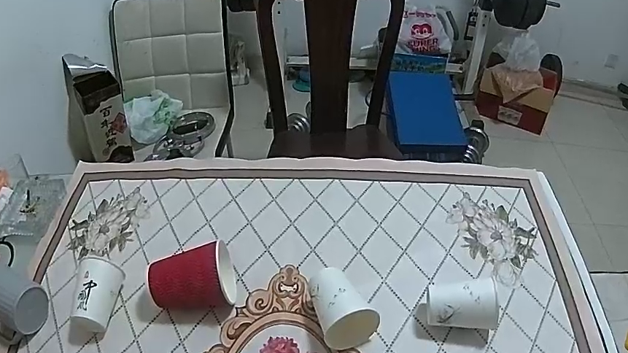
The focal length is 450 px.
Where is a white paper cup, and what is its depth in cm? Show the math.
Position in the image: (346, 316)
Opposite edges: (311, 279), (364, 343)
Size in the image = sqrt((364 - 311)^2 + (343 - 279)^2) = 83 px
Real size: about 10.5 cm
Depth = focal length * real size / size in the image = 450 * 10.5 / 83 = 56.9 cm
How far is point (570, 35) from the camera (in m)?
2.304
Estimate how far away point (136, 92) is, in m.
1.350
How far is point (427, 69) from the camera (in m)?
2.064
